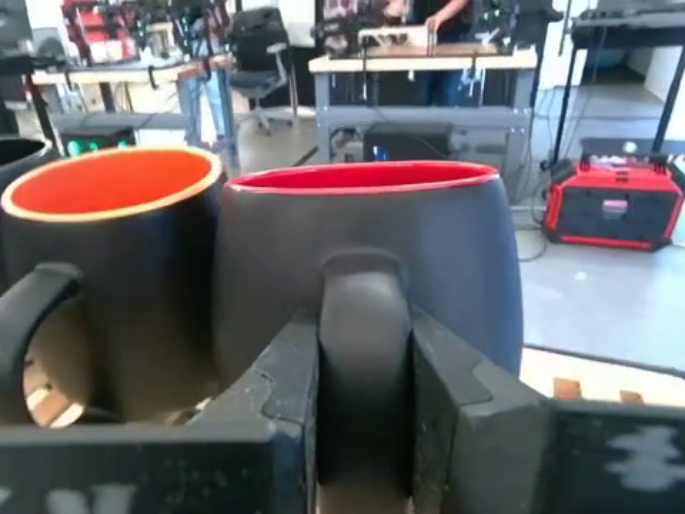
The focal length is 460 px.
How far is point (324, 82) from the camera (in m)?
2.90
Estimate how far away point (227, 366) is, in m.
0.13
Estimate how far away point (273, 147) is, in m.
3.81
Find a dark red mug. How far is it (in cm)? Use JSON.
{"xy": [370, 244], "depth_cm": 10.5}
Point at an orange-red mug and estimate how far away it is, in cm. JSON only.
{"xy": [113, 244], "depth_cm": 16.0}
